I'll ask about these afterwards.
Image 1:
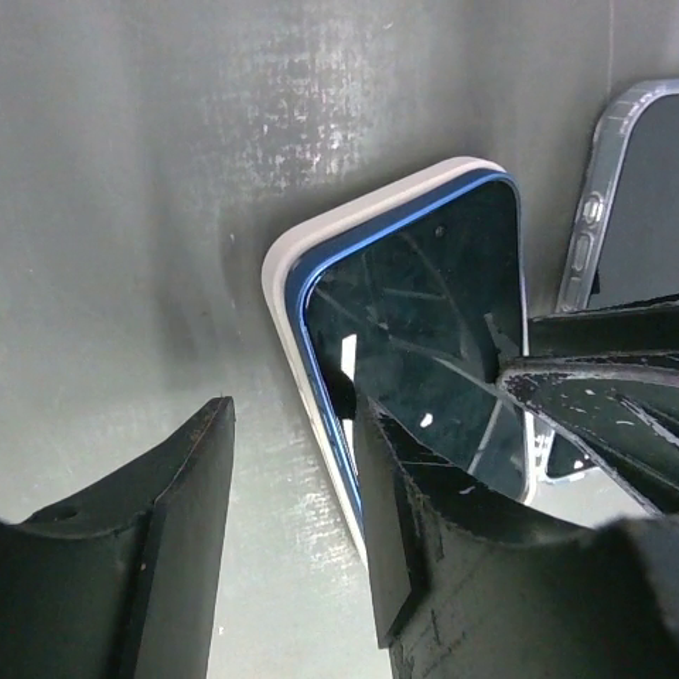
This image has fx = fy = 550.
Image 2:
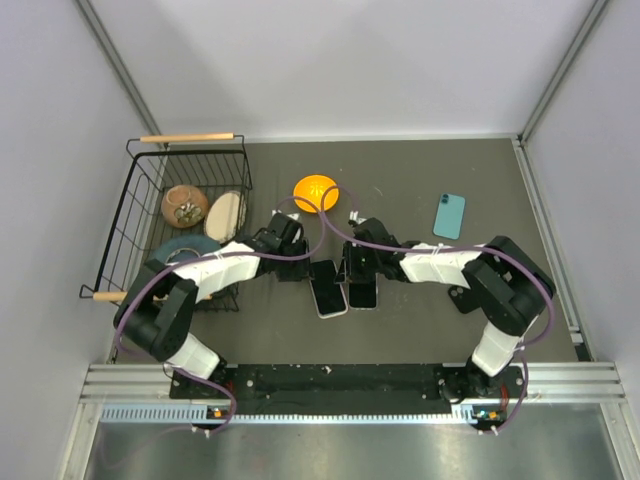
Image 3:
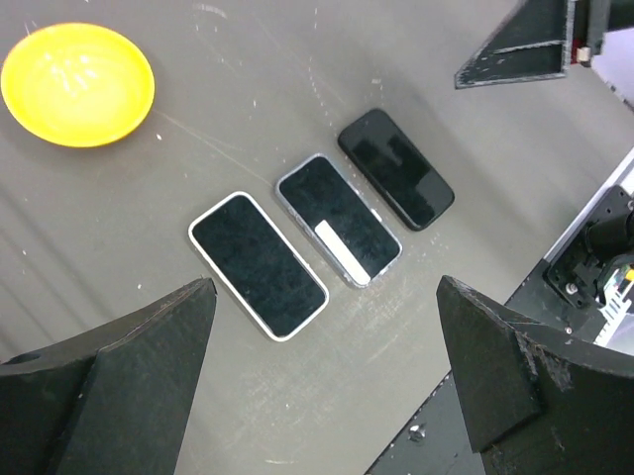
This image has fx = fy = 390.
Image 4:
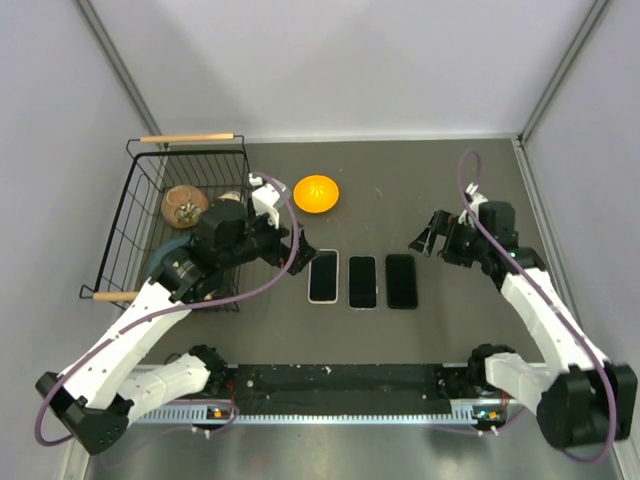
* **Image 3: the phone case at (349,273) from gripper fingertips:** 0.27m
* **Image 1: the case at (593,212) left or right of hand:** right
